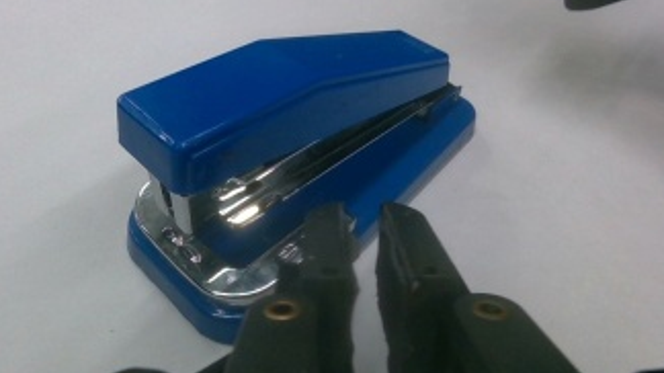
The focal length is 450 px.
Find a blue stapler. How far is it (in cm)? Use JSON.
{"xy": [304, 123], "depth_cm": 10.8}
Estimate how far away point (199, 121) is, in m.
0.09
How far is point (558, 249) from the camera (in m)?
0.15
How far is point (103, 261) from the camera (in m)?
0.13
